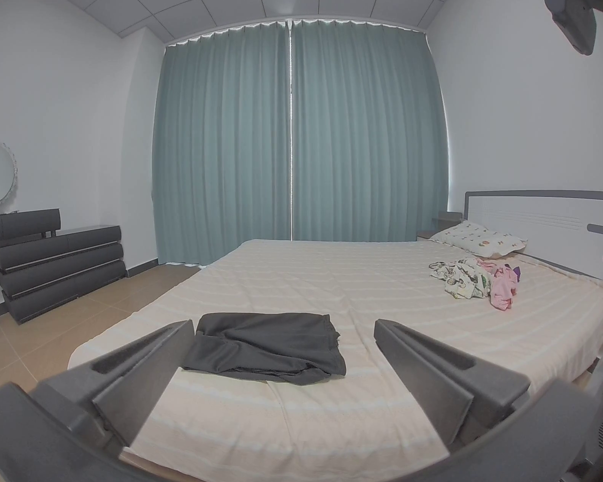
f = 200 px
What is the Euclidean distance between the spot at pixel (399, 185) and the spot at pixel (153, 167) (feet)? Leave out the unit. 9.1
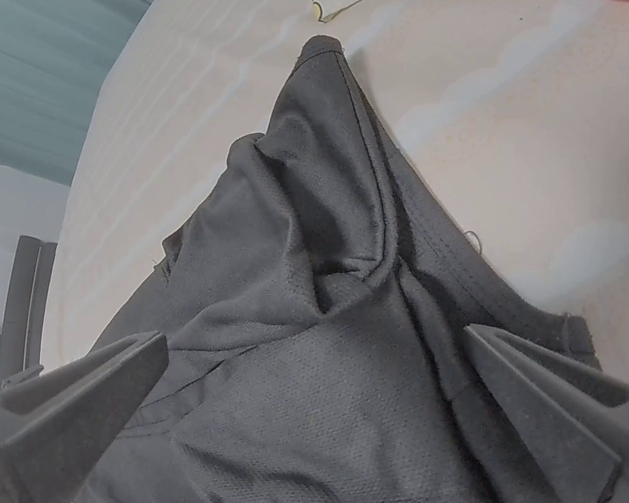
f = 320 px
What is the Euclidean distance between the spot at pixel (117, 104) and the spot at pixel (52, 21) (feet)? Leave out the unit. 3.8
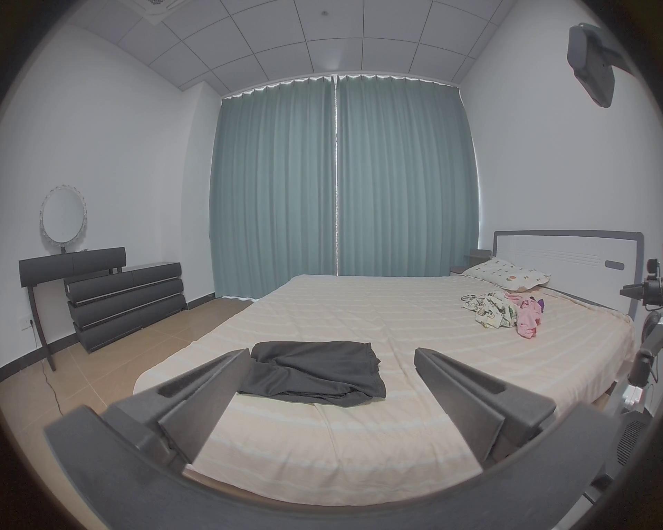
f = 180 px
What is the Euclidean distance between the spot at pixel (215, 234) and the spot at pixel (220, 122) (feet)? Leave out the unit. 5.3
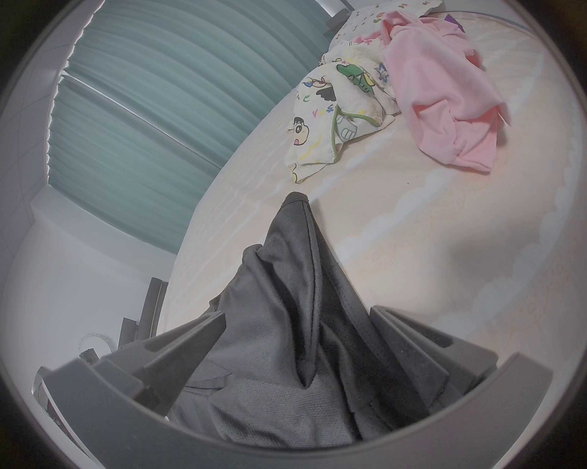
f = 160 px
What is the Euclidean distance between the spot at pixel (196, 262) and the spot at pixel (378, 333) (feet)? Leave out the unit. 1.6
